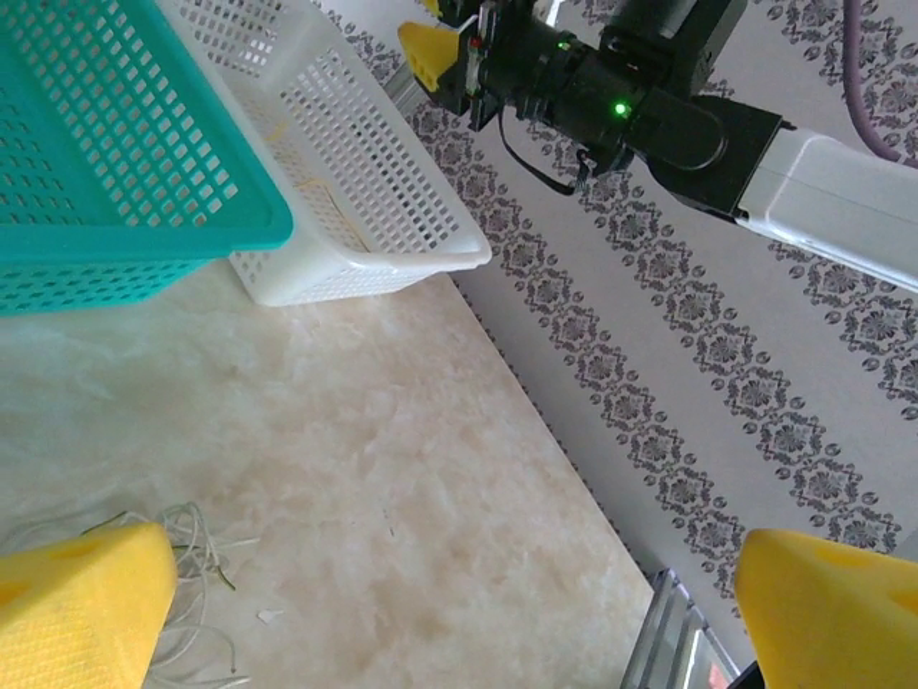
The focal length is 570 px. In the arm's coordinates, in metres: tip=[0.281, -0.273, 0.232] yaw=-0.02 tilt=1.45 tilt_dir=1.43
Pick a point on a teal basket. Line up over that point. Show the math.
Teal basket: pixel (135, 183)
Going straight down, the gripper lands: below the picture
Offset right in the picture ~ -0.114 m
Offset up in the picture ~ 0.289 m
Picture right, in the arm's axes = (cos(yaw), sin(yaw)) = (cos(-0.02), sin(-0.02)) = (1.000, -0.020)
Picture up, in the arm's axes = (-sin(yaw), cos(yaw)) = (0.020, 1.000)
Move = offset right * picture right + offset up * picture up = -0.114 * (1.000, -0.020) + 0.289 * (0.020, 1.000) = (-0.108, 0.291) m
New position = tip + move = (0.281, -0.273) + (-0.108, 0.291) = (0.173, 0.018) m
Distance to move = sqrt((-0.108)**2 + 0.291**2) = 0.310 m
Lined up before moving (within 0.02 m)? 0.310 >= 0.02, so no
